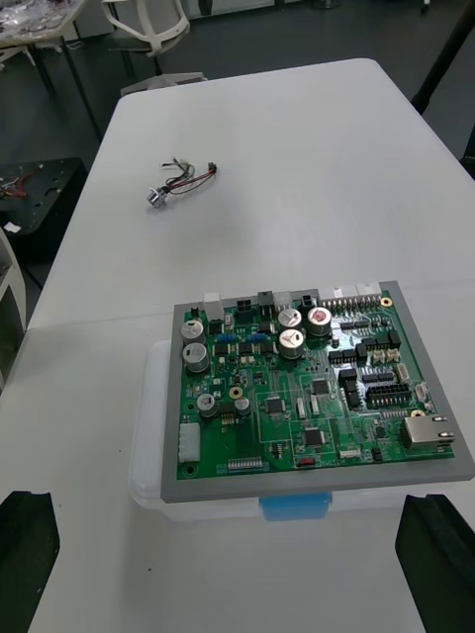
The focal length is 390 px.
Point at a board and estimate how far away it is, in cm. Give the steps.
Location: (358, 390)
Edge pixels: (180, 391), (419, 370)
Span in the image = √((419 - 180)² + (391 - 370)²) = 240 px
Real span ≈ 17.3 cm
Distance from the camera = focal length × real span / span in the image = 390 × 17.3 / 240 = 28.1 cm
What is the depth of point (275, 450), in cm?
25.1
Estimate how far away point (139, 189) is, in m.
0.764
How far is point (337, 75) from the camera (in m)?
1.003
